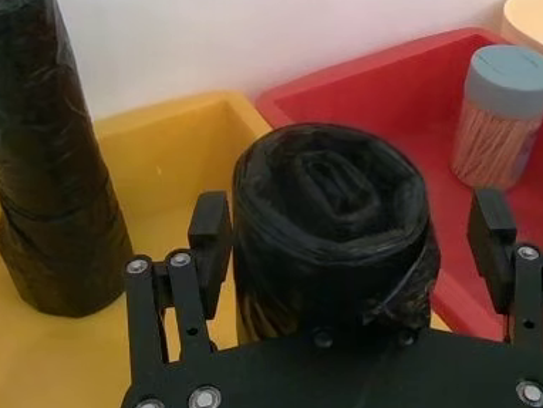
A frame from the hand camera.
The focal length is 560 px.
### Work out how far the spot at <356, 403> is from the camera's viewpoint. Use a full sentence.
Along the camera's viewing axis, the spot at <356, 403> is 10.9 cm out.

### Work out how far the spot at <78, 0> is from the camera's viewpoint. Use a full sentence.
Along the camera's viewing axis, the spot at <78, 0> is 26.1 cm out.

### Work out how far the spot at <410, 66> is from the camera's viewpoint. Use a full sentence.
Along the camera's viewing axis, the spot at <410, 66> is 36.0 cm out.

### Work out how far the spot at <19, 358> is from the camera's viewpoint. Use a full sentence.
Along the camera's viewing axis, the spot at <19, 358> is 28.6 cm out.

